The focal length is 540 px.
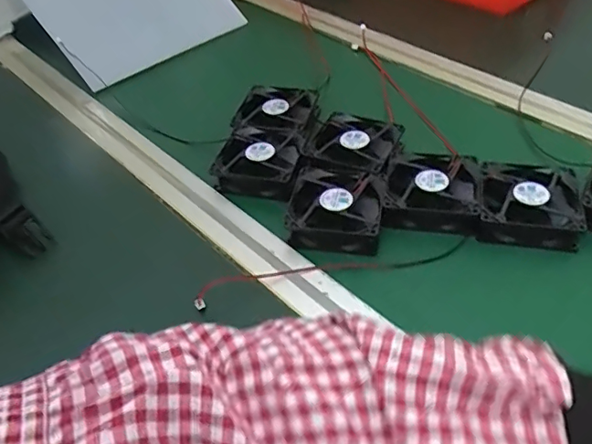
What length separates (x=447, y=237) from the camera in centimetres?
45.8

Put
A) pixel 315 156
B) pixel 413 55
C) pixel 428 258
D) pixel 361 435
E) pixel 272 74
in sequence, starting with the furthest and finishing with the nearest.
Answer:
pixel 272 74 > pixel 413 55 > pixel 315 156 > pixel 428 258 > pixel 361 435

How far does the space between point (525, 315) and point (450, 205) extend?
11.2 cm

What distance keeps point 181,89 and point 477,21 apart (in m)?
0.451

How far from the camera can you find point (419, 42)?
0.795 m

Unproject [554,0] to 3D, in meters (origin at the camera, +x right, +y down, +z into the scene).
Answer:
(0.367, -0.315, 0.773)

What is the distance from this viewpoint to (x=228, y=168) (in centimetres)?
52.6

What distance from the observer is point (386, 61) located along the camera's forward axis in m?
0.686

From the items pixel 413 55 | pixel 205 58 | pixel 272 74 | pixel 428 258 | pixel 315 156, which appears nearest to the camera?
pixel 428 258

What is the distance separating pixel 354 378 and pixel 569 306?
294 mm

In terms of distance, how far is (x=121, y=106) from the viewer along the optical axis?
788 mm

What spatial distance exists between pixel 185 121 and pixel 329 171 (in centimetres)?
54.6

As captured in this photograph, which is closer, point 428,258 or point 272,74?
point 428,258

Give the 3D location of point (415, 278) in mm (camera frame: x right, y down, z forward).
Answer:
(99, 46, 447)

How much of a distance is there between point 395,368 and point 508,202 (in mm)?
270

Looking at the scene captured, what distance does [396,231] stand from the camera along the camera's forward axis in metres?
0.469

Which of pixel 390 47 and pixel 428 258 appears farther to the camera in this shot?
pixel 390 47

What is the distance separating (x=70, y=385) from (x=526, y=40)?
0.745 m

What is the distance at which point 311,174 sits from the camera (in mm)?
501

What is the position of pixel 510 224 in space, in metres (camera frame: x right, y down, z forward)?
(0.173, 0.002, 0.438)

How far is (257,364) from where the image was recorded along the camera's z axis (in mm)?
234

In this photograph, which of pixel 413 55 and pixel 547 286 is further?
pixel 413 55

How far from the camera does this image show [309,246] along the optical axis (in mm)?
468
